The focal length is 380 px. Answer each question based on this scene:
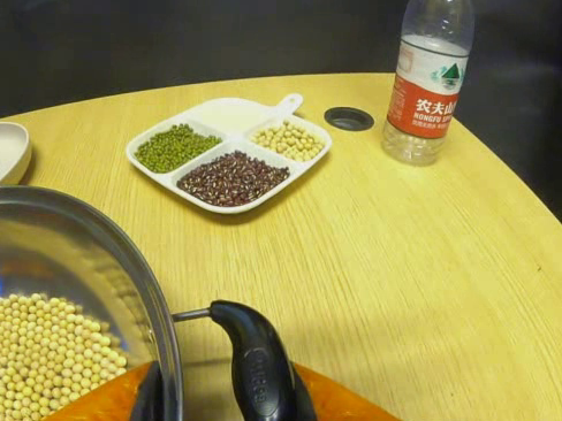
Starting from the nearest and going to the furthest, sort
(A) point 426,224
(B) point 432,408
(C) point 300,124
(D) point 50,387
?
(D) point 50,387, (B) point 432,408, (A) point 426,224, (C) point 300,124

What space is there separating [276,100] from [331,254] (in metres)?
0.283

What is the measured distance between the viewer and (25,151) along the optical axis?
31.1 centimetres

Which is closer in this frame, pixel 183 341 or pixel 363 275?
pixel 183 341

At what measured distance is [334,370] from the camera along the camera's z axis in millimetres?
193

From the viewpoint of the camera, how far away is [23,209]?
17.3 centimetres

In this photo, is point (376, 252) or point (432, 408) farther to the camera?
point (376, 252)

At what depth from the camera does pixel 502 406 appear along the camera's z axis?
0.544ft

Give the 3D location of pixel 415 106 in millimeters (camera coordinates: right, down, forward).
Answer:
(123, -104, 305)

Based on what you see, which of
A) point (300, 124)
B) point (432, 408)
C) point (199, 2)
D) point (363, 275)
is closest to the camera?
point (432, 408)

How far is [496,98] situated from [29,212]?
0.753 meters

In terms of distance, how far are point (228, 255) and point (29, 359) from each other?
0.157 meters

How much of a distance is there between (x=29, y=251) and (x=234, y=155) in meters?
0.207

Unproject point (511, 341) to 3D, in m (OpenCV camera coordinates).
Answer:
(0.161, 0.097, 0.202)

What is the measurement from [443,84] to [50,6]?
0.512m

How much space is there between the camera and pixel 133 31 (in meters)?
0.440

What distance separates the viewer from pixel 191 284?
23.8 cm

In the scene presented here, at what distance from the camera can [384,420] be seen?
9.3 centimetres

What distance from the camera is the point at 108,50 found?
17.71 inches

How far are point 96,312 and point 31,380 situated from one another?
0.202 ft

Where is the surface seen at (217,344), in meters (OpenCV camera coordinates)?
(-0.036, 0.091, 0.204)

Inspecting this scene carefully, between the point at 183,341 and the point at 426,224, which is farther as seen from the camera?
the point at 426,224

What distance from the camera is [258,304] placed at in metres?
0.228
